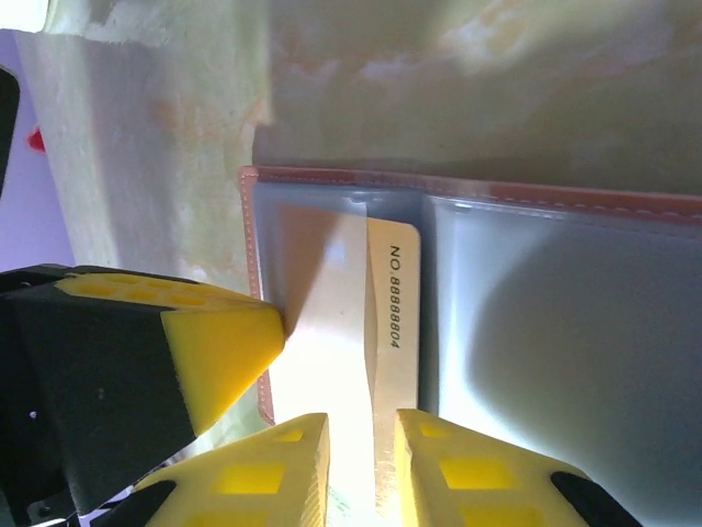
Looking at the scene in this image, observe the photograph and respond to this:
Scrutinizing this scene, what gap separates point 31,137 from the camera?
0.54m

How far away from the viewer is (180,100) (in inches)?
7.33

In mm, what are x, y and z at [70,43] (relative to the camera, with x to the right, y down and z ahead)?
(-200, -156, 298)

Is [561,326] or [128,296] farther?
[128,296]

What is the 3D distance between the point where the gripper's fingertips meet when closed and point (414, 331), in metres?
0.03

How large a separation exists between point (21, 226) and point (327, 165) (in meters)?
0.59

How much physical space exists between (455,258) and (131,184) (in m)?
0.24

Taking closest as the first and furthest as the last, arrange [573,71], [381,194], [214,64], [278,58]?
[573,71] → [381,194] → [278,58] → [214,64]

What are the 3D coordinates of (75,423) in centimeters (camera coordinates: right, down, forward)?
(-6.9, 3.9, 10.4)

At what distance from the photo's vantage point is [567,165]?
0.07 metres

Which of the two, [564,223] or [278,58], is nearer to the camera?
[564,223]

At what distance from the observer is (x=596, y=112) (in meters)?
0.07

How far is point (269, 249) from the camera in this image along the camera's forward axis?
0.473 ft

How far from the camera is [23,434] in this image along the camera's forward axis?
0.11 metres

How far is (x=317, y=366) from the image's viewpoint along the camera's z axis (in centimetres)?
13.7

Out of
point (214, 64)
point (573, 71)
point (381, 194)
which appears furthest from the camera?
point (214, 64)

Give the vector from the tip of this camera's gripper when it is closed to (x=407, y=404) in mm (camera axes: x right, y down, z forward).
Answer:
(12, 0, 19)

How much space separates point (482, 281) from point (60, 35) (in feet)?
1.23

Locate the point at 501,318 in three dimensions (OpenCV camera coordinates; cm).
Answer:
(3.0, 1.1, 8.8)

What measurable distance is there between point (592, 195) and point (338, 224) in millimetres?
63

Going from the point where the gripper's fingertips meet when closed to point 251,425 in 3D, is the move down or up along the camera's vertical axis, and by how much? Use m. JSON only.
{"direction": "down", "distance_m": 0.045}

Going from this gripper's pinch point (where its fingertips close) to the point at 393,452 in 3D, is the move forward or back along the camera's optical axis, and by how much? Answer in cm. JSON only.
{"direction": "forward", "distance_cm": 2.8}

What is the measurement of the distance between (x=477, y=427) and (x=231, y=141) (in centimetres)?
12.9

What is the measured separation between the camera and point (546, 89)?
0.244ft

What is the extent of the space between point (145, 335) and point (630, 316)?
0.10m

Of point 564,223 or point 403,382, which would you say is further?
point 403,382

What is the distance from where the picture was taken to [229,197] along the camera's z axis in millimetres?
173
